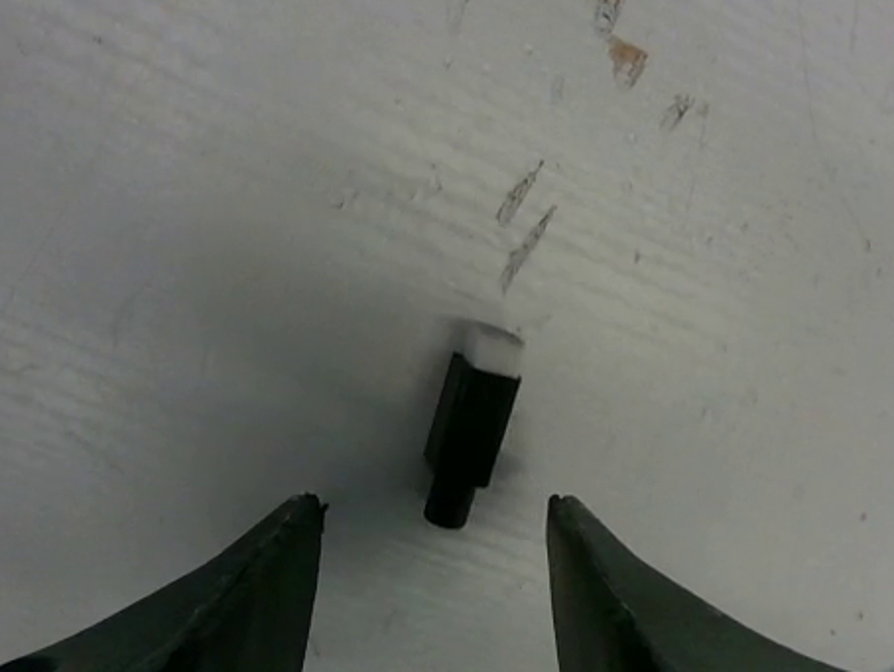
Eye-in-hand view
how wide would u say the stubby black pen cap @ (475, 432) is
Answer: 0.6 inches
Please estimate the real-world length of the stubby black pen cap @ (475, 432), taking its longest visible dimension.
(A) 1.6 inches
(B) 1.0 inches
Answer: (A) 1.6 inches
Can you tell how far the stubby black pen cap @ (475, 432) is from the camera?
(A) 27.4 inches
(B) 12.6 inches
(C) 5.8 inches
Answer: (C) 5.8 inches
